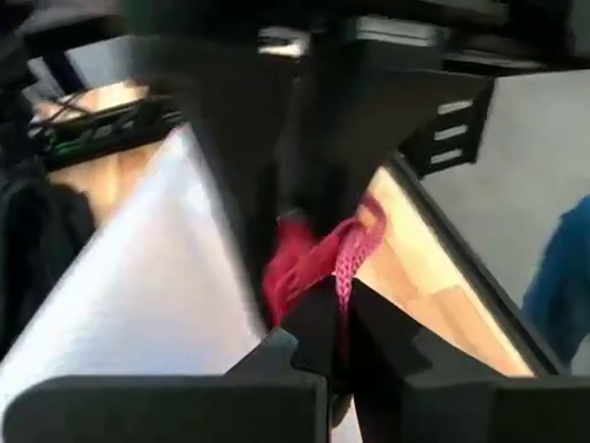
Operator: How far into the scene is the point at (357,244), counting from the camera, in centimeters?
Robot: 10 cm.
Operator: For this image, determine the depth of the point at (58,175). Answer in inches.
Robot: 18 in.
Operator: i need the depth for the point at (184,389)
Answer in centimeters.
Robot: 3 cm.
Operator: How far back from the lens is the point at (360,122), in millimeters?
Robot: 91 mm.
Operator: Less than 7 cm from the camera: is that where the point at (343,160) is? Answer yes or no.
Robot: No.
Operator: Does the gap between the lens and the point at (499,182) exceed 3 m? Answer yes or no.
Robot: No.
